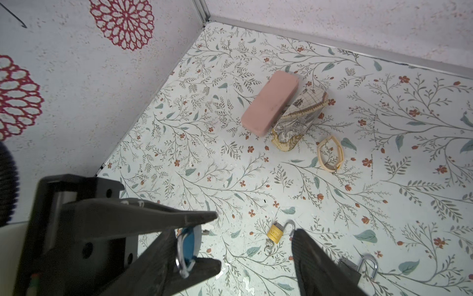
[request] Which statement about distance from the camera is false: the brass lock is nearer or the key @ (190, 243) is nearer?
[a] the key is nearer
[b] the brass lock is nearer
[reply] b
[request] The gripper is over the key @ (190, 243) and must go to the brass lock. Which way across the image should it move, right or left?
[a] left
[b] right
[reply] b
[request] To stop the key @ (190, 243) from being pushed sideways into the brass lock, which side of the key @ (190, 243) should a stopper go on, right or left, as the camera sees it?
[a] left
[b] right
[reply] b
